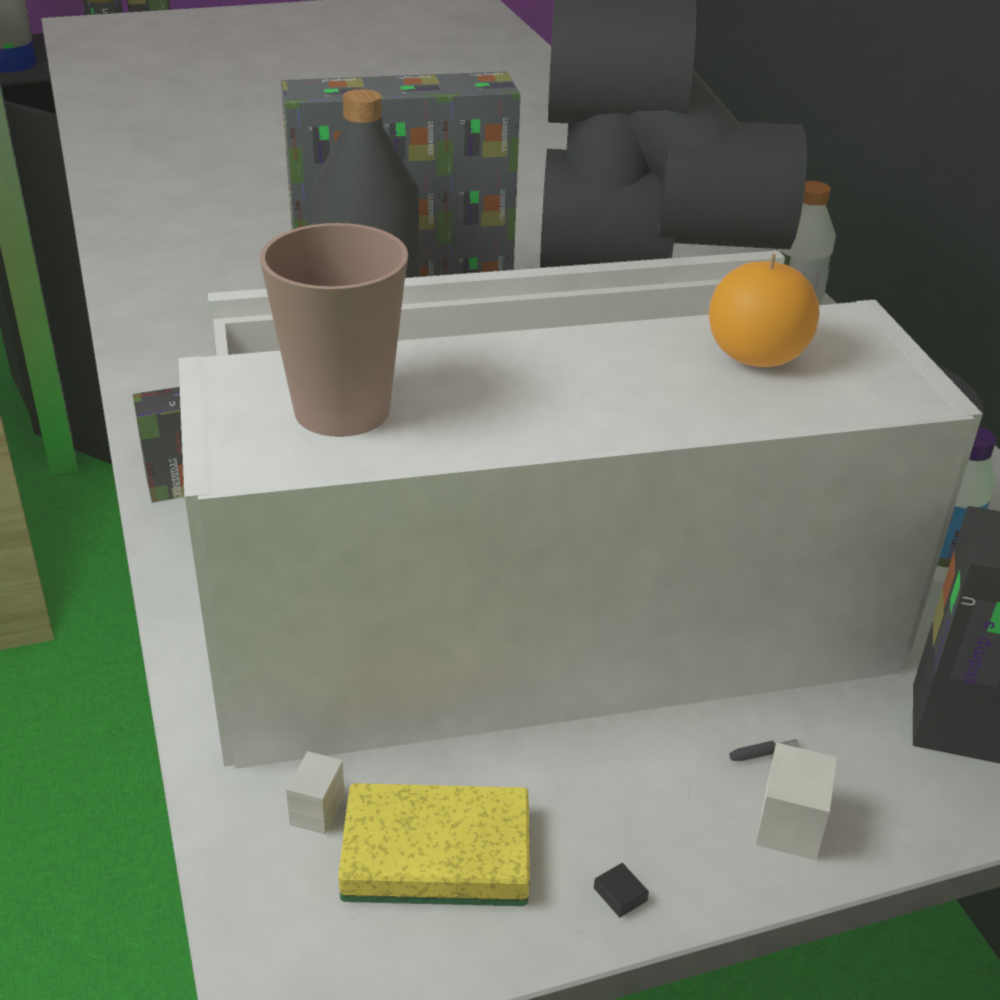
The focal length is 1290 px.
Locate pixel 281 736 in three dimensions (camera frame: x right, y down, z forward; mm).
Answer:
(-145, 157, 858)

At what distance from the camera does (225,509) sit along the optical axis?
2.428 feet

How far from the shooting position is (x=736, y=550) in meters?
0.847

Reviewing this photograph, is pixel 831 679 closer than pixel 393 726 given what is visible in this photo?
No

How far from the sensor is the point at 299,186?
1123 millimetres

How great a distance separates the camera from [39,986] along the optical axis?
1.565m

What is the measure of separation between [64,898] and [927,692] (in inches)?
48.10

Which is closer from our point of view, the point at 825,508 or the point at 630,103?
the point at 825,508

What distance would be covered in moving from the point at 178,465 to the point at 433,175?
33.7 cm

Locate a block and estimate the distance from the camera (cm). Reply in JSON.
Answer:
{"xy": [621, 889], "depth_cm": 78.5}

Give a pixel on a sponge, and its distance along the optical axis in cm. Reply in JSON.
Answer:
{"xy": [436, 845], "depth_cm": 79.0}

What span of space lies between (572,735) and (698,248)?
0.798 meters

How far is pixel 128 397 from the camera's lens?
1230 millimetres

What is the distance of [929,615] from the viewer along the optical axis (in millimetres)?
1011

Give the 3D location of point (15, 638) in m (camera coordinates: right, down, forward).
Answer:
(-0.757, 0.216, 2.021)

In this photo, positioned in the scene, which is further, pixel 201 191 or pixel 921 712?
pixel 201 191

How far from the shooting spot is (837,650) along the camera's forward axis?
3.044 feet

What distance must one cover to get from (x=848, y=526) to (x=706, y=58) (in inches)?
51.75

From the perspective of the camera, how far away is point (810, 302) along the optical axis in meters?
0.832
